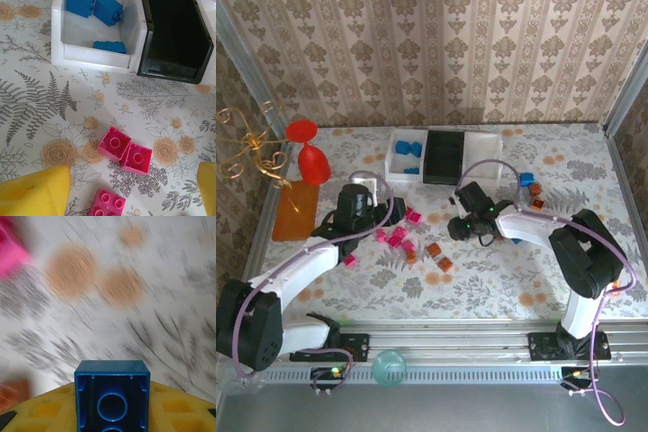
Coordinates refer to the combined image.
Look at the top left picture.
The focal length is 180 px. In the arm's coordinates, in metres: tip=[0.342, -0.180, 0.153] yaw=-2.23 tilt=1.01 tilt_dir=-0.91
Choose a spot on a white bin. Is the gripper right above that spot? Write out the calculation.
White bin: at (97, 57)
Going straight down, the gripper lands at: (91, 190)
Gap right in the picture: about -0.016 m, after correcting for the viewing angle (in raw pixels, the point is right of the landing spot)
Gap up in the picture: about 0.163 m
Picture right, in the arm's axes = (cos(yaw), sin(yaw)) = (cos(-2.23), sin(-2.23)) = (-0.612, -0.790)
Picture up, in the arm's axes = (-sin(yaw), cos(yaw)) = (0.790, -0.612)
Move = gap right * picture right + gap up * picture up = -0.016 * (-0.612, -0.790) + 0.163 * (0.790, -0.612) = (0.139, -0.087) m
Target = tip + move = (0.342, -0.180) + (0.139, -0.087) = (0.481, -0.267) m
Distance to move = sqrt(0.139^2 + (-0.087)^2) = 0.164 m
Lined up (within 0.02 m)? 0.164 >= 0.02, so no
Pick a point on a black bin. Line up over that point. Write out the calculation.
Black bin: at (174, 40)
Going straight down, the gripper lands at: (91, 190)
Gap right in the picture: about 0.142 m
Gap up in the picture: about 0.292 m
Picture right, in the arm's axes = (cos(yaw), sin(yaw)) = (cos(-2.23), sin(-2.23)) = (-0.612, -0.790)
Picture up, in the arm's axes = (-sin(yaw), cos(yaw)) = (0.790, -0.612)
Move = gap right * picture right + gap up * picture up = 0.142 * (-0.612, -0.790) + 0.292 * (0.790, -0.612) = (0.144, -0.291) m
Target = tip + move = (0.342, -0.180) + (0.144, -0.291) = (0.486, -0.471) m
Distance to move = sqrt(0.144^2 + (-0.291)^2) = 0.325 m
Lined up before moving (within 0.02 m)? 0.325 >= 0.02, so no
